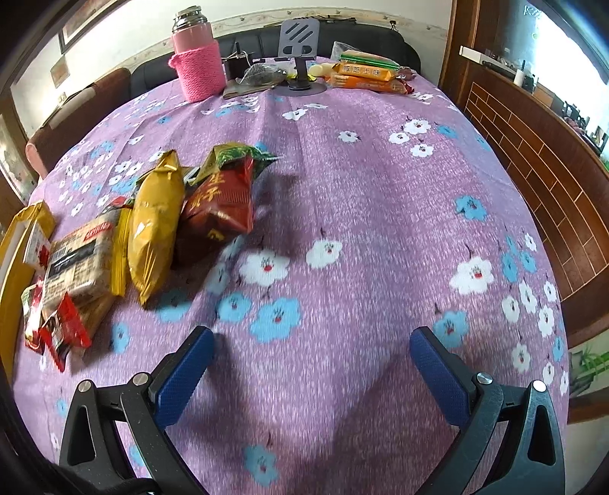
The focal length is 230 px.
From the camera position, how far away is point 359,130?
0.202 m

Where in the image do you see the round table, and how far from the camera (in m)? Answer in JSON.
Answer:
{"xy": [381, 229], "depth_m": 0.136}

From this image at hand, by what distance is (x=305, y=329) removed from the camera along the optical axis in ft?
0.362

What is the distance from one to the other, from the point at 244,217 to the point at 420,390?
118mm

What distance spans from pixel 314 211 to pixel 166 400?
13.1 cm

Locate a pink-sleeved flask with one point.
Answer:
(198,65)

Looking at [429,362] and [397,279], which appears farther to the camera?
[397,279]

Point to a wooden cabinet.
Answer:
(533, 160)

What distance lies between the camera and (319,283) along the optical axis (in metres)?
0.122

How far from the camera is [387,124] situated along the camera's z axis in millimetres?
201

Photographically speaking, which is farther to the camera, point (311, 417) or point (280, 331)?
point (280, 331)

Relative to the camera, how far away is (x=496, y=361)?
85 mm

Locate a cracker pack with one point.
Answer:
[80, 259]

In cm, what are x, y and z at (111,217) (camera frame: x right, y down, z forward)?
(-15.5, -3.5, 13.1)

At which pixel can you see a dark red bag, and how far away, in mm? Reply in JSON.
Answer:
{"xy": [221, 206], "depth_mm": 109}

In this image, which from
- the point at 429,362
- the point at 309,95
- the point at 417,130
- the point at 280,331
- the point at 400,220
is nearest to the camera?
the point at 429,362

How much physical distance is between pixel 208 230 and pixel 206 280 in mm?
31

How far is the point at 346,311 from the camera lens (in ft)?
0.371

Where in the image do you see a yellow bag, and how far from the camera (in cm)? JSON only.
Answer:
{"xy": [156, 225], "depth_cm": 9.2}

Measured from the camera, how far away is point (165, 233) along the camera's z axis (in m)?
0.098

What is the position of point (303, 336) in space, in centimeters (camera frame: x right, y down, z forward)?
(-0.3, 3.6, 10.8)

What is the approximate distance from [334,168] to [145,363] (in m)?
0.187

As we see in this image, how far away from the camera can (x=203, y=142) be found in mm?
210
